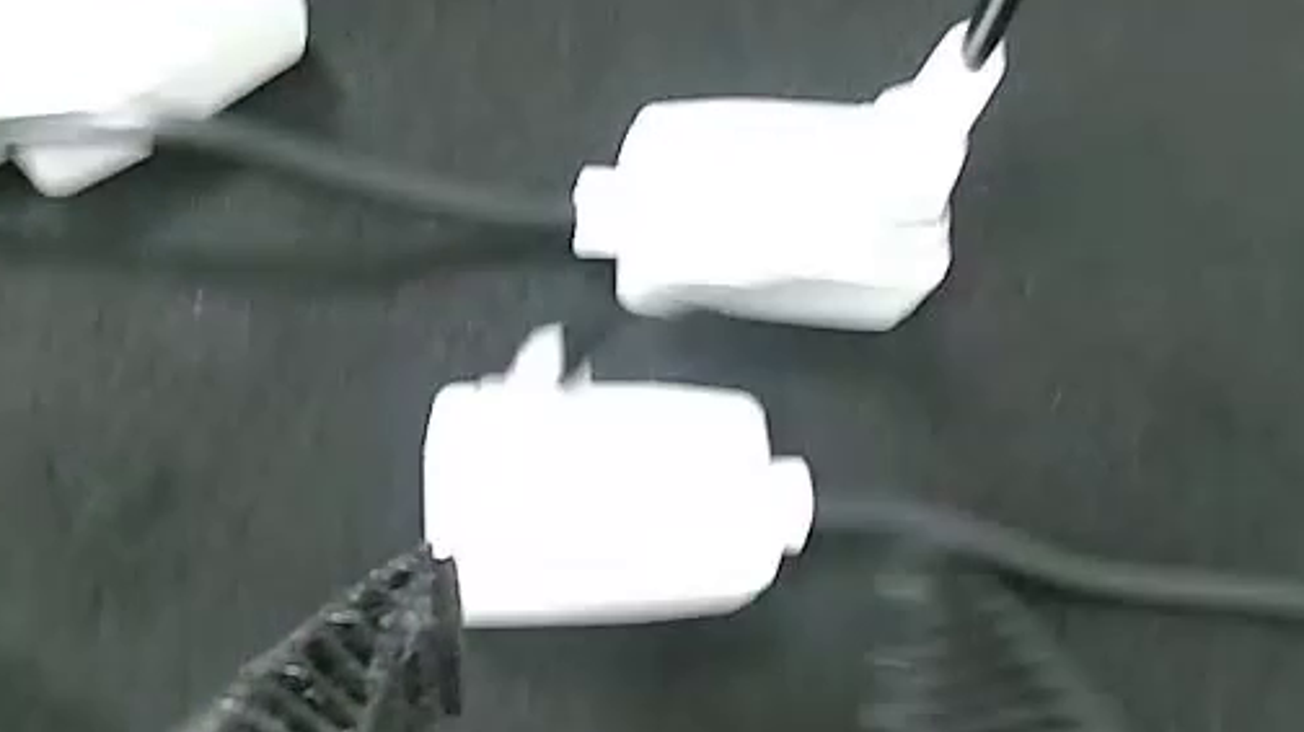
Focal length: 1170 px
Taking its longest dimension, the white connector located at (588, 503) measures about 5.8 cm.
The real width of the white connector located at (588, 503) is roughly 3.4 cm.
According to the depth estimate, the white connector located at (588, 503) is 16.1 cm from the camera.
